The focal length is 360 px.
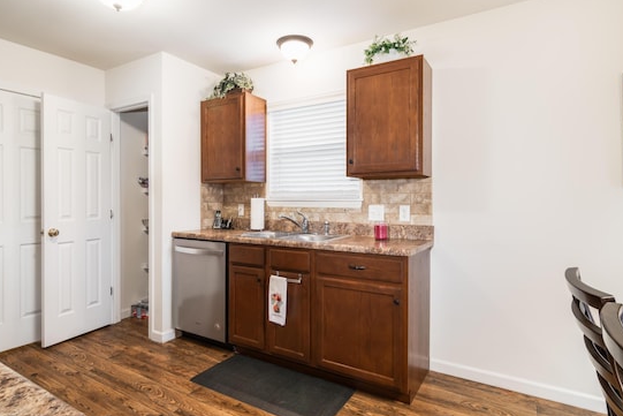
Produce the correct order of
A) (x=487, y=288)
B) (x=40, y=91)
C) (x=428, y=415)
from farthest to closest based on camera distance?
(x=40, y=91), (x=487, y=288), (x=428, y=415)

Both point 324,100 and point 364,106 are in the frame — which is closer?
point 364,106

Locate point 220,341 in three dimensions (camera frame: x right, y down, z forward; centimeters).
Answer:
(-75, 110, 292)

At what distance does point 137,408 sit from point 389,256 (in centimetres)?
176

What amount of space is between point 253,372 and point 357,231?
1335mm

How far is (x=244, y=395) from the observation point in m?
2.27

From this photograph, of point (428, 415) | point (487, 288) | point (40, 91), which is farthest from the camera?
point (40, 91)

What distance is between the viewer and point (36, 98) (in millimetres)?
3025

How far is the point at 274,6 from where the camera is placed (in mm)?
2379

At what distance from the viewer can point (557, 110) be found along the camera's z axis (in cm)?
229

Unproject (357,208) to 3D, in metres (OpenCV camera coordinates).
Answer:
(0.38, 0.00, 2.98)

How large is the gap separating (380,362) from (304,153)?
185 centimetres

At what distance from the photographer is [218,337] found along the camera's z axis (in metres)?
2.93

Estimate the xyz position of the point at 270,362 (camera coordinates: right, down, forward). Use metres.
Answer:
(-0.32, 1.18, 2.75)

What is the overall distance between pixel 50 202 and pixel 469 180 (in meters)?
3.32

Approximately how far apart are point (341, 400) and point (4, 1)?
3372 millimetres

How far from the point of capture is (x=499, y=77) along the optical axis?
245cm

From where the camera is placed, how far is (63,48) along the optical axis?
118 inches

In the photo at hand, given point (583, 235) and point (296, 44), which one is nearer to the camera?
point (583, 235)

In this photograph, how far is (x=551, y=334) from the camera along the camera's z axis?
2.32 m

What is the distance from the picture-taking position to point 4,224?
2.84m

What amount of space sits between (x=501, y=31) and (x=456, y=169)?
3.12 feet

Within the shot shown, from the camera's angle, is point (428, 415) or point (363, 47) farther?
point (363, 47)
